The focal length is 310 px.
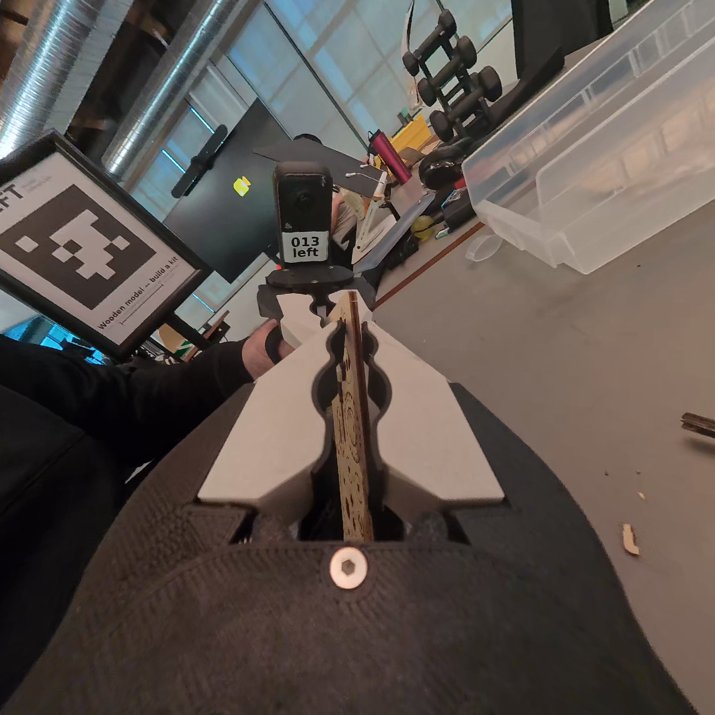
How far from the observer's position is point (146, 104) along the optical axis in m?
3.465

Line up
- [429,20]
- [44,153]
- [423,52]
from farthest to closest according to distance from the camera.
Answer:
[429,20] > [423,52] > [44,153]

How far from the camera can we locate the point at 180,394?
38.3 centimetres

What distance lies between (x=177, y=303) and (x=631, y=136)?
661 mm

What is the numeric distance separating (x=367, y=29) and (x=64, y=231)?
494.0 cm

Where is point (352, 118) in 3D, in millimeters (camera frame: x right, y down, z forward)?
(-70, -3206, 4106)

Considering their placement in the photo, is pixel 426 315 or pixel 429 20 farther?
pixel 429 20

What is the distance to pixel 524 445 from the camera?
0.077m

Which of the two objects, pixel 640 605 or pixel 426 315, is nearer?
pixel 640 605

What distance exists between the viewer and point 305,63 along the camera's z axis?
150.72 inches

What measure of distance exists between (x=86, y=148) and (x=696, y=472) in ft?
18.088

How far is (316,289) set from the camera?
0.814 feet

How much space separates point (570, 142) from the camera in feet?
1.208

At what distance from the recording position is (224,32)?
3309 mm

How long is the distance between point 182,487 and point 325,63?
5310mm

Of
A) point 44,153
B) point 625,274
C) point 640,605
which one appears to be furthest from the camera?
point 44,153

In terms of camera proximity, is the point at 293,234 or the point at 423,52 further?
the point at 423,52

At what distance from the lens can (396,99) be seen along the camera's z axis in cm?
399.8

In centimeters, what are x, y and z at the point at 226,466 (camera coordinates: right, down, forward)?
(-2.9, 2.4, 6.9)

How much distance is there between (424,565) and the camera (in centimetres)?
5.0

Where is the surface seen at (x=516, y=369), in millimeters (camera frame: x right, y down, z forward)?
(124, 9, 246)

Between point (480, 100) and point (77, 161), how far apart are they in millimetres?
922

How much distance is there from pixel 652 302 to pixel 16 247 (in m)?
0.781
